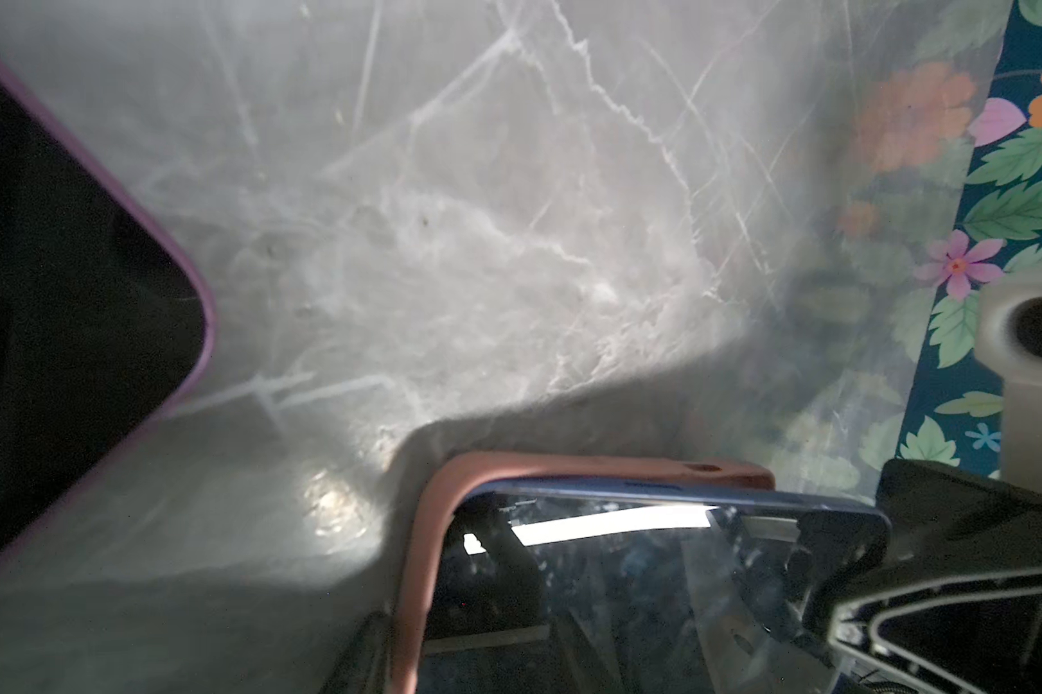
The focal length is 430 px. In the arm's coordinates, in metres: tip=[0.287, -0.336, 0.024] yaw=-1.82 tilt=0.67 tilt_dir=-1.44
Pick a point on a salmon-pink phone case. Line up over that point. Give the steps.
Salmon-pink phone case: pixel (473, 469)
Spot straight below the gripper: (469, 636)
Gap right in the picture ≈ 0.004 m
Gap up in the picture ≈ 0.034 m
Picture right, in the arm's axes = (cos(yaw), sin(yaw)) = (cos(-1.82), sin(-1.82)) = (-0.247, -0.969)
Picture up, in the arm's axes = (-sin(yaw), cos(yaw)) = (0.969, -0.247)
Move = gap right × picture right + gap up × picture up = 0.004 × (-0.247, -0.969) + 0.034 × (0.969, -0.247) = (0.032, -0.012) m
Target = tip + move = (0.287, -0.336) + (0.032, -0.012) = (0.319, -0.348) m
Distance to move = √(0.032² + (-0.012)²) = 0.034 m
Lined up before the move (within 0.02 m)? 0.034 ≥ 0.02, so no
